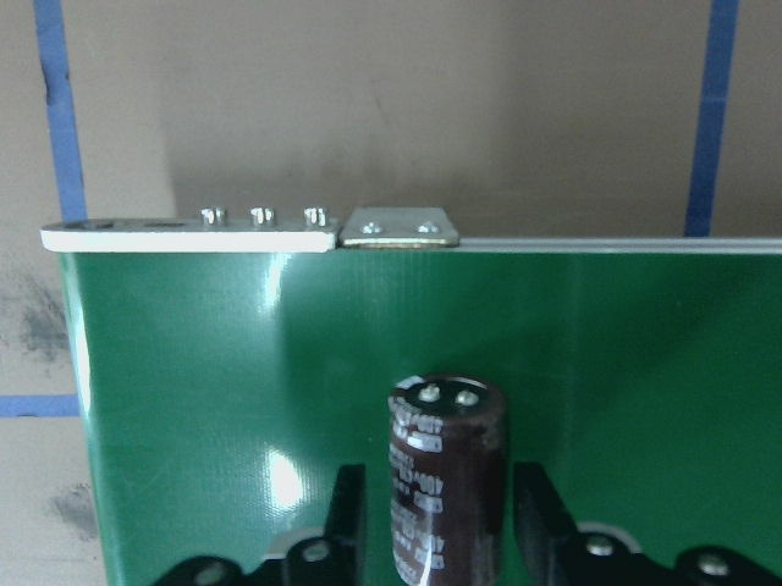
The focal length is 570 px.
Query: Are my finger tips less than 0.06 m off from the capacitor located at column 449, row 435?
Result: Yes
